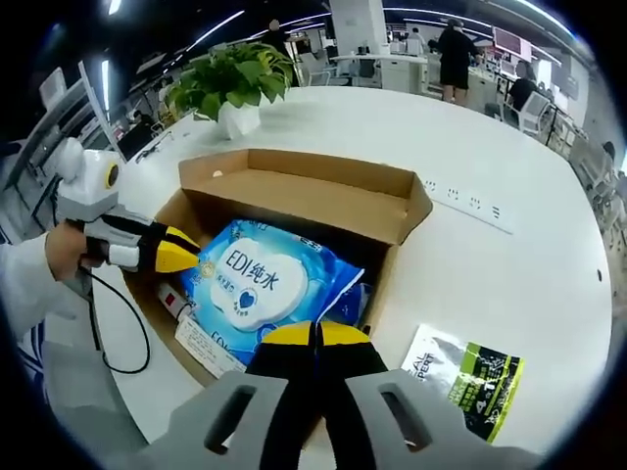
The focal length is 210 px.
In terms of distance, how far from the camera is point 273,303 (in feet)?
0.454

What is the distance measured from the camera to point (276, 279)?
0.492ft

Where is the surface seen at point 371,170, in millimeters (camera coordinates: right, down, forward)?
(79, -84, 270)

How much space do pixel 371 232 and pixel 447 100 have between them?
2625 mm

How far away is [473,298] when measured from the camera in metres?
0.174

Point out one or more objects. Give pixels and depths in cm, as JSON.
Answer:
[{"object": "potted plant", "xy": [230, 83], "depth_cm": 38.5}, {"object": "white leaflet", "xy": [211, 345], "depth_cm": 13.5}, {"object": "open brown cardboard box", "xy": [304, 201], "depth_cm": 21.2}]

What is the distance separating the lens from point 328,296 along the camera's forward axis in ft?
0.414

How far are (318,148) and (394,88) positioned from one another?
271.9 cm

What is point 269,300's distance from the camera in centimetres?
14.1

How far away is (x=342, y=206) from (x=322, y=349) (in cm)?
15.0

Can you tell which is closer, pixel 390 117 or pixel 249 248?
pixel 249 248

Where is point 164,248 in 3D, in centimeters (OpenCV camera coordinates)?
(-14.6, 1.6, 16.2)

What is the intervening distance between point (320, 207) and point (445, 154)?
32.8 centimetres

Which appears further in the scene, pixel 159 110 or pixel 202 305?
pixel 159 110

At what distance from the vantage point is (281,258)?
162mm

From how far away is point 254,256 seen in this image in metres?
0.176

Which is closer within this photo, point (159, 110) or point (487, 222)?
point (487, 222)

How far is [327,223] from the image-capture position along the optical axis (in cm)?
16.2
